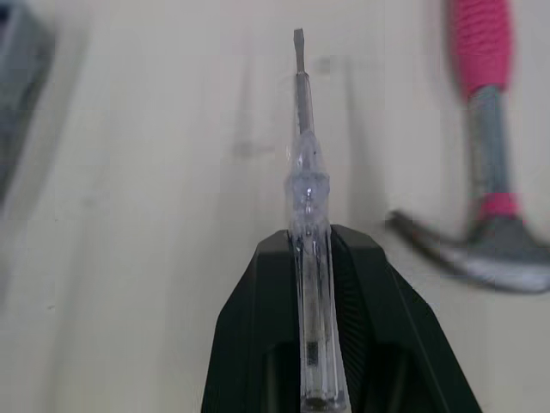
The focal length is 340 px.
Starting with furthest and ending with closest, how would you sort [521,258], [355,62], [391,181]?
1. [355,62]
2. [391,181]
3. [521,258]

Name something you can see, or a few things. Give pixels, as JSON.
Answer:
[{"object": "clear-handled screwdriver", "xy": [302, 164]}]

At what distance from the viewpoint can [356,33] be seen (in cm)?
16.9

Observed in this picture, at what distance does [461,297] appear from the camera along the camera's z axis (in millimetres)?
121

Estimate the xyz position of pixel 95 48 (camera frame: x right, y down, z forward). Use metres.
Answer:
(-0.104, -0.091, 0.190)

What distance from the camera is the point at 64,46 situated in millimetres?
189

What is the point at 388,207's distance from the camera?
0.137 meters

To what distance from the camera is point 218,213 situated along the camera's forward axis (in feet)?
0.491

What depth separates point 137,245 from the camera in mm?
150

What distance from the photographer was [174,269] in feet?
0.473

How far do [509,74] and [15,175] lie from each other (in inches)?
9.23

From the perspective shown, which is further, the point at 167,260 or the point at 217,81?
the point at 217,81

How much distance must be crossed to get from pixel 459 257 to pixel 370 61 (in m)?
0.100

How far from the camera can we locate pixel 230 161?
15.7 cm

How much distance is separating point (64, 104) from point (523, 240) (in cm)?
22.4

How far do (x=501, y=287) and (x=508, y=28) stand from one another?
11.3 cm

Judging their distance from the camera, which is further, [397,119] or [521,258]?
[397,119]

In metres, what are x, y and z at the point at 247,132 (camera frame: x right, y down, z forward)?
(-0.014, -0.036, 0.161)
